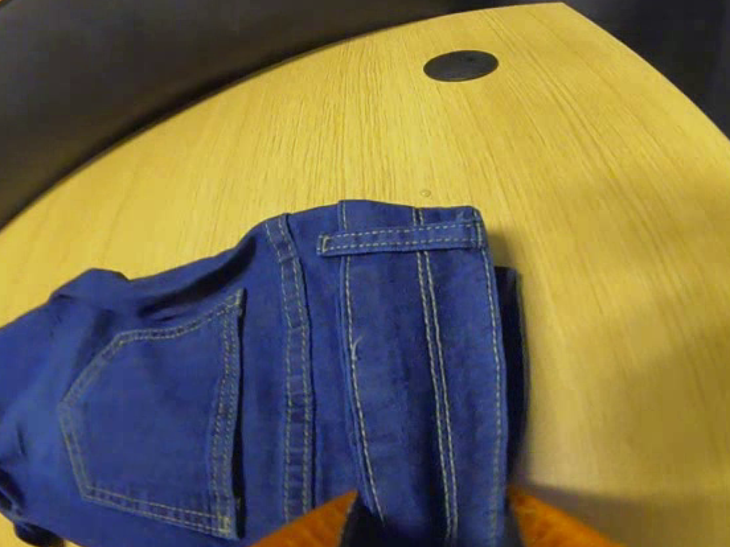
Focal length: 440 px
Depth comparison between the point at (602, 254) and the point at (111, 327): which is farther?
point at (111, 327)

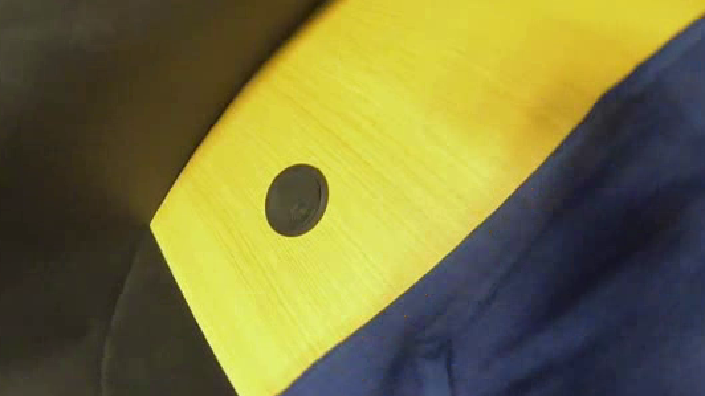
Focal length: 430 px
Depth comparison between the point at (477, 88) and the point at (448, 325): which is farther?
point at (477, 88)

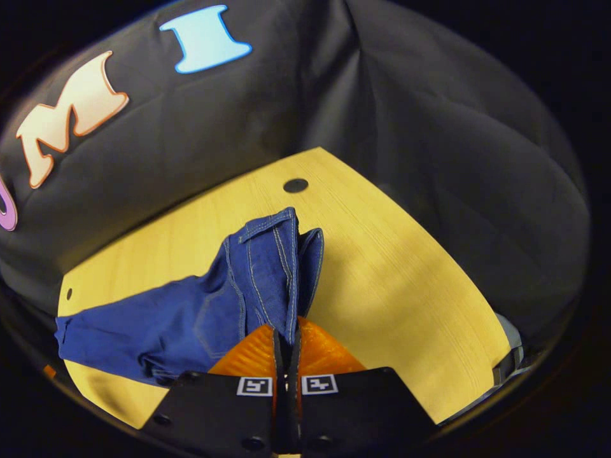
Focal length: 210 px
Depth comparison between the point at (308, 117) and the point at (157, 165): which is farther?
point at (308, 117)

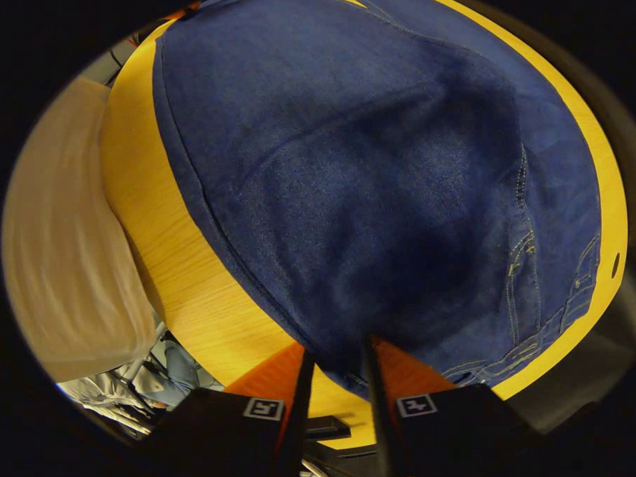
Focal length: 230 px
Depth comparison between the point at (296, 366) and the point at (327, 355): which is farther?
point at (327, 355)

